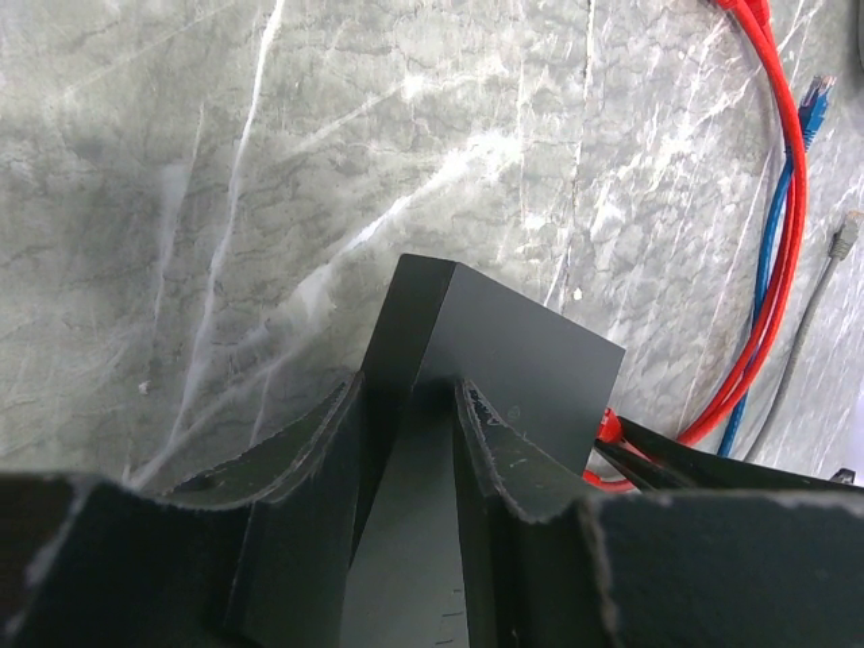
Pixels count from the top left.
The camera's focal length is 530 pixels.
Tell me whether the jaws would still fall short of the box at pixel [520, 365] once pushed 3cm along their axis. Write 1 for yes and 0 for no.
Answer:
0
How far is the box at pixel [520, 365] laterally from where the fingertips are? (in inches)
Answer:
right: 1.3in
